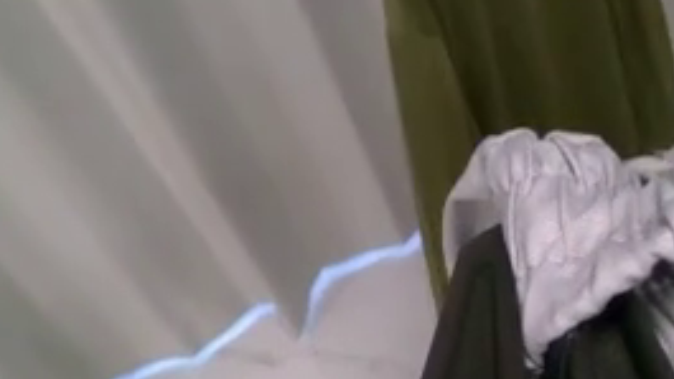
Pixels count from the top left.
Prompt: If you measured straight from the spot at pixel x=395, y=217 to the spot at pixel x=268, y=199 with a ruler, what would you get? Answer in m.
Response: around 0.236 meters

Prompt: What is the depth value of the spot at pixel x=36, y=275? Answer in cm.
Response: around 129.9 centimeters

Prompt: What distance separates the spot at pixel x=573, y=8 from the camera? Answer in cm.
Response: around 56.9 centimeters

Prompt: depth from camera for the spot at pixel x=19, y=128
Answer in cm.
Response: around 115.4 centimeters

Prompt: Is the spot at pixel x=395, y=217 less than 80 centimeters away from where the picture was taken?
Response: no

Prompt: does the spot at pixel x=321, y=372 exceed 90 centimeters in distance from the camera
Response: yes

